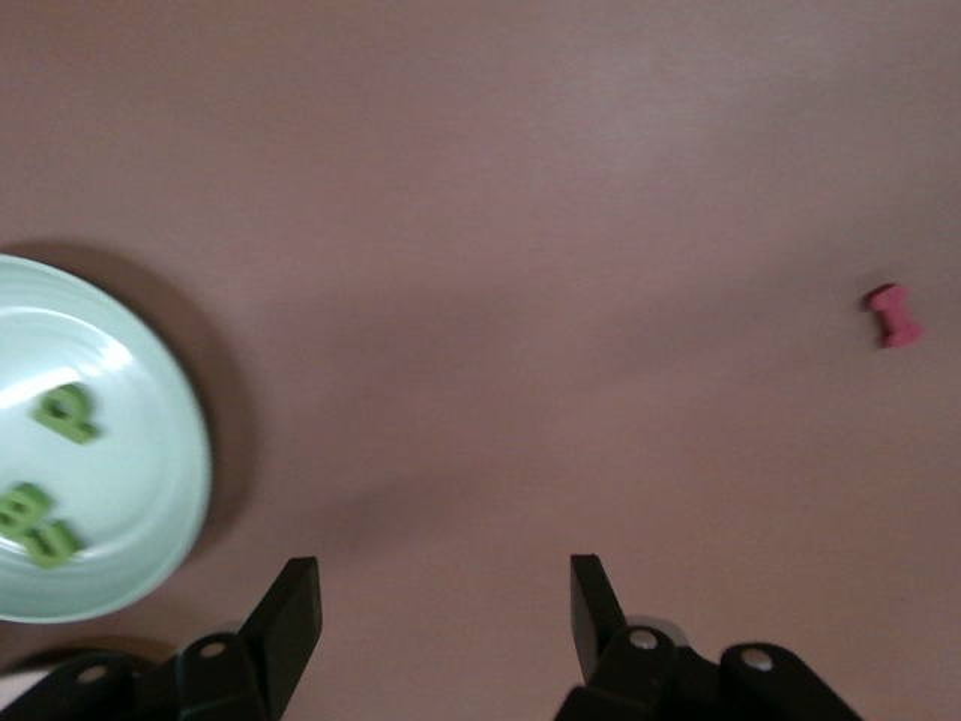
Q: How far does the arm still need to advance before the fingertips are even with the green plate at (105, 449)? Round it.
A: Looking down the gripper's axis, the fingertips are behind the green plate by 0.15 meters.
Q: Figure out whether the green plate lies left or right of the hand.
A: Relative to my fingers, the green plate is on my left.
